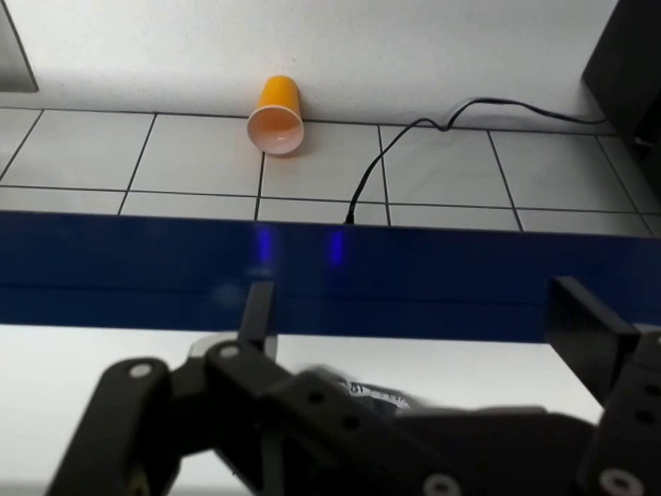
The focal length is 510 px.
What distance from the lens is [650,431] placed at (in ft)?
0.27

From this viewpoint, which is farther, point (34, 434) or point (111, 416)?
point (34, 434)

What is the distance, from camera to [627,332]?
0.414 ft

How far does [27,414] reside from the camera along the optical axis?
413mm

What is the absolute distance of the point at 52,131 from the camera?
2.750ft

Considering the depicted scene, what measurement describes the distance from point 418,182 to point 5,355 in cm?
58.4

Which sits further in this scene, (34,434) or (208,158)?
(208,158)

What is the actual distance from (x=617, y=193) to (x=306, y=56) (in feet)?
1.75

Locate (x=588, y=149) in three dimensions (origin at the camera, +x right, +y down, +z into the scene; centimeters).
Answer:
(43.9, -16.9, 87.5)

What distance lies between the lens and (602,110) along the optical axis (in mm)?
794

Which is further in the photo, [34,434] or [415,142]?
[415,142]

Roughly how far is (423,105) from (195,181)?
407mm

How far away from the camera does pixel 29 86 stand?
859 mm

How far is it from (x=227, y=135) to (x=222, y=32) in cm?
16.2

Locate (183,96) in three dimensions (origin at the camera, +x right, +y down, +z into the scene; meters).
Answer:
(-0.257, -0.264, 0.874)

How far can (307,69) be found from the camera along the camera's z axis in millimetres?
829

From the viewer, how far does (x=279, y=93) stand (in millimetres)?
792
